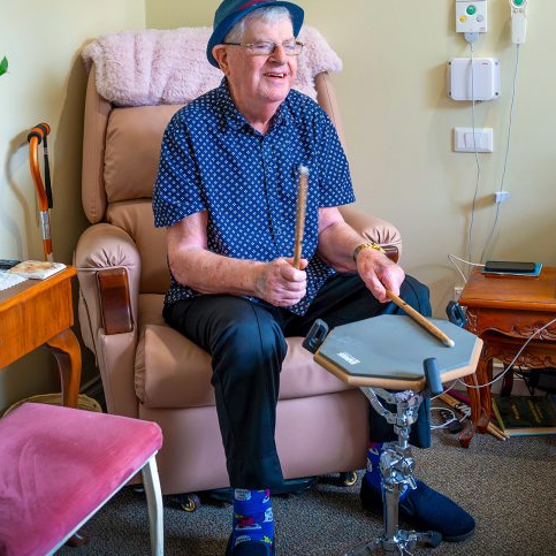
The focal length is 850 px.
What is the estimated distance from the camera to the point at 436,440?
2322mm

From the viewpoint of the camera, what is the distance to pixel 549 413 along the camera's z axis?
2.41 m

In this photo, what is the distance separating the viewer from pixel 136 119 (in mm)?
2373

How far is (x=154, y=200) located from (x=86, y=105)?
2.03 ft

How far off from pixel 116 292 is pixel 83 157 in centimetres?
65

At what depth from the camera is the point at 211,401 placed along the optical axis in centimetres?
186

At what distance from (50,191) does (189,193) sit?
49cm

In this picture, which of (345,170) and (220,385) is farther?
(345,170)

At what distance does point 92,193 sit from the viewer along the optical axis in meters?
2.39

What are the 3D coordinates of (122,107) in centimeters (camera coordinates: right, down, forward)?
(-44, -48, 242)

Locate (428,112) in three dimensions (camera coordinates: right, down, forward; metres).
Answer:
(0.45, -0.49, 2.52)

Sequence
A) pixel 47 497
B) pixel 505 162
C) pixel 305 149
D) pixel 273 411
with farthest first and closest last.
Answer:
1. pixel 505 162
2. pixel 305 149
3. pixel 273 411
4. pixel 47 497

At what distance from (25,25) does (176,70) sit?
1.39 feet

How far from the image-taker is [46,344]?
1.72 m

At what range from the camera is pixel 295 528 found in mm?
1931

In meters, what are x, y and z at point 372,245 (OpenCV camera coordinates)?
(0.21, -0.07, 1.90)

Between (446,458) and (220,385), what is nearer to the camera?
(220,385)

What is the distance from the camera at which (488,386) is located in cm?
229

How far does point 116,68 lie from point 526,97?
1160 mm

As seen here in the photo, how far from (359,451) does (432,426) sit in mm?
480

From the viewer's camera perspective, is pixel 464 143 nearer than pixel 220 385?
No

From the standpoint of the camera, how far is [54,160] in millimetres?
2379

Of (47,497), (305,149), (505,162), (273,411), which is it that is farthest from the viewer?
(505,162)
